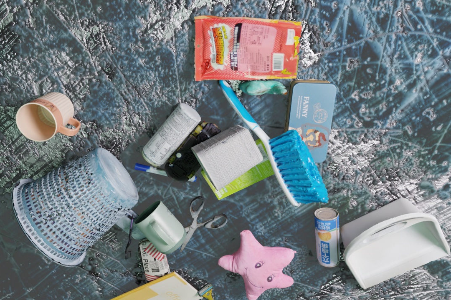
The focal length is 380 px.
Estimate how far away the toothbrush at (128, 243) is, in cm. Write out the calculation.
Edge pixels: (131, 215), (127, 259)
Physical size parallel to the image plane ≈ 10.8 cm
Size in the image = √((131 − 127)² + (259 − 215)²) = 44 px
Distance = focal length × physical size ÷ size in the image = 380 × 10.8 ÷ 44 = 93.3 cm
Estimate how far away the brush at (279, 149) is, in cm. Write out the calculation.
Edge pixels: (223, 80), (299, 205)
Physical size parallel to the image plane ≈ 29.7 cm
Size in the image = √((299 − 223)² + (205 − 80)²) = 146 px
Distance = focal length × physical size ÷ size in the image = 380 × 29.7 ÷ 146 = 77.3 cm
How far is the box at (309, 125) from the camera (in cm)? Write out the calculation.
Edge pixels: (328, 81), (316, 162)
Physical size parallel to the image plane ≈ 17.0 cm
Size in the image = √((328 − 316)² + (162 − 81)²) = 82 px
Distance = focal length × physical size ÷ size in the image = 380 × 17.0 ÷ 82 = 78.8 cm
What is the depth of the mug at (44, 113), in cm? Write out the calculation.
Edge pixels: (15, 122), (80, 122)
Physical size parallel to the image plane ≈ 13.7 cm
Size in the image = 80 − 15 = 65 px
Distance = focal length × physical size ÷ size in the image = 380 × 13.7 ÷ 65 = 80.1 cm
